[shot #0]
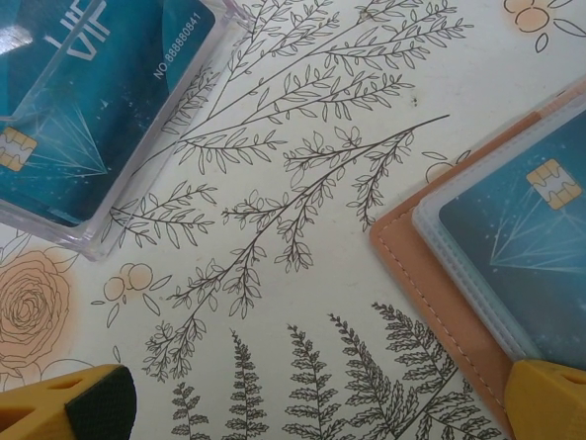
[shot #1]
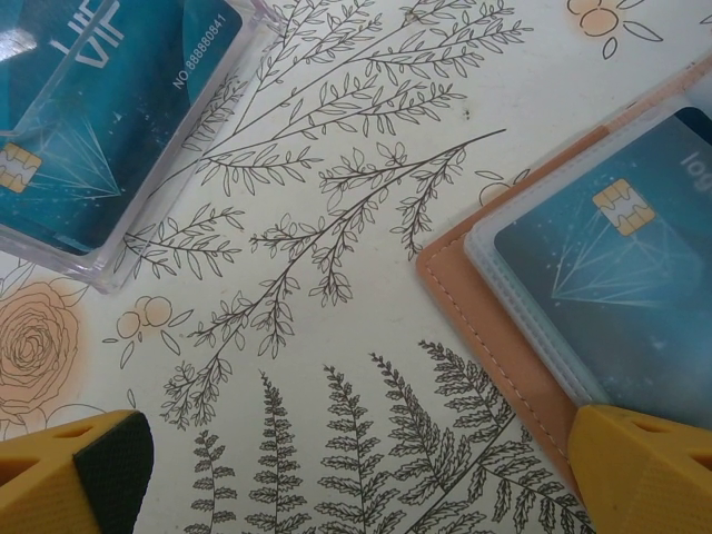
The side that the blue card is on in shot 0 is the right.
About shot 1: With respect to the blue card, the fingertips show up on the left side of the frame.
